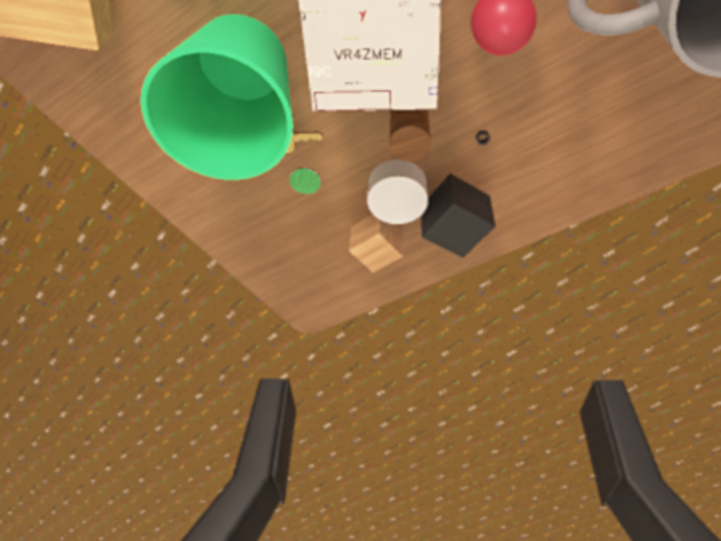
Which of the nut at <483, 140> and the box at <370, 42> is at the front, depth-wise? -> The box
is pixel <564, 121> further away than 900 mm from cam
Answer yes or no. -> No
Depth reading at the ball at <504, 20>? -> 340 mm
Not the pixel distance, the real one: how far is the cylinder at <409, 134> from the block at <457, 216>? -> 81 mm
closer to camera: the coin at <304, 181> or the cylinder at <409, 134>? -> The cylinder
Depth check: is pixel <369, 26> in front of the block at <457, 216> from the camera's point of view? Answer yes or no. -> Yes
